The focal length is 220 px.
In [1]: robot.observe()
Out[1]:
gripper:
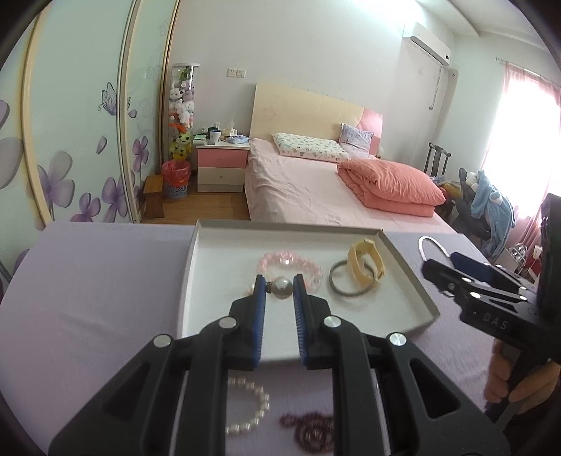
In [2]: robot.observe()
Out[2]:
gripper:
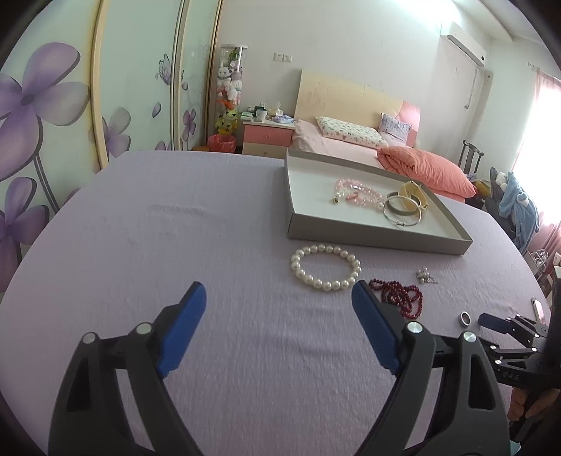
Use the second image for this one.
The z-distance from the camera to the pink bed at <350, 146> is 1.61 m.
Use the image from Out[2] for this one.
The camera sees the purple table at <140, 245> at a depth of 0.20 m.
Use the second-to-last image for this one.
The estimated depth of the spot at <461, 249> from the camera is 0.46 m.
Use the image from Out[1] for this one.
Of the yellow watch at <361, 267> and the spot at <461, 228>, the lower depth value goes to the yellow watch at <361, 267>.
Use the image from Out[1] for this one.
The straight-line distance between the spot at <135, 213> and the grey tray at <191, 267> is 1.40 m.
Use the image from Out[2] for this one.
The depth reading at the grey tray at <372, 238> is 0.24 m.
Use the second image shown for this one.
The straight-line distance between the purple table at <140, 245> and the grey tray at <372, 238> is 0.27 m.
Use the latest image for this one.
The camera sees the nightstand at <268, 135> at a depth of 1.81 m.
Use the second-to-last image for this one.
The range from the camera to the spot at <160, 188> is 1.41 m.
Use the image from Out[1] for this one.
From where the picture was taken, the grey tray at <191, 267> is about 0.25 m away.
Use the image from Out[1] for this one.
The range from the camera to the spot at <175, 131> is 1.64 m.
